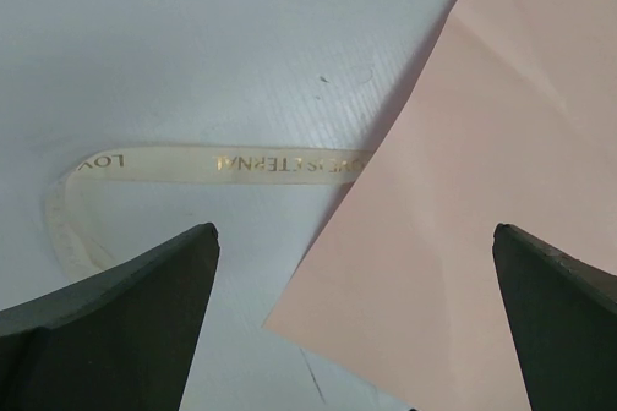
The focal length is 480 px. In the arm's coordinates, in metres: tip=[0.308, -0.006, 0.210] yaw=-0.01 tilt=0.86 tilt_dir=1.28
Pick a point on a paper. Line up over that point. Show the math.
Paper: at (574, 111)
Going straight down, the gripper lands at: (271, 186)
Offset right in the image ~ 0.246 m
Offset up in the image ~ 0.054 m
Image right, in the arm's axes = (cos(yaw), sin(yaw)) = (cos(-0.01), sin(-0.01)) = (1.000, -0.010)
Image up, in the arm's axes = (-sin(yaw), cos(yaw)) = (0.010, 1.000)
Move = offset right * image right + offset up * image up = 0.246 * (1.000, -0.010) + 0.054 * (0.010, 1.000) = (0.247, 0.052) m
Goal = tip + move = (0.308, -0.006) + (0.247, 0.052) = (0.555, 0.046) m
Length of the move = sqrt(0.247**2 + 0.052**2) = 0.252 m
Lined up to begin with (within 0.02 m)? 0.252 >= 0.02, so no
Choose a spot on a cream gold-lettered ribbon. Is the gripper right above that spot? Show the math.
Cream gold-lettered ribbon: at (197, 165)
Going straight down, the gripper lands at: (271, 186)
Offset right in the image ~ -0.047 m
Offset up in the image ~ 0.015 m
Image right, in the arm's axes = (cos(yaw), sin(yaw)) = (cos(-0.01), sin(-0.01)) = (1.000, -0.010)
Image up, in the arm's axes = (-sin(yaw), cos(yaw)) = (0.010, 1.000)
Move = offset right * image right + offset up * image up = -0.047 * (1.000, -0.010) + 0.015 * (0.010, 1.000) = (-0.047, 0.015) m
Goal = tip + move = (0.308, -0.006) + (-0.047, 0.015) = (0.261, 0.009) m
Length of the move = sqrt((-0.047)**2 + 0.015**2) = 0.049 m
Lined up (within 0.02 m)? 0.049 >= 0.02, so no
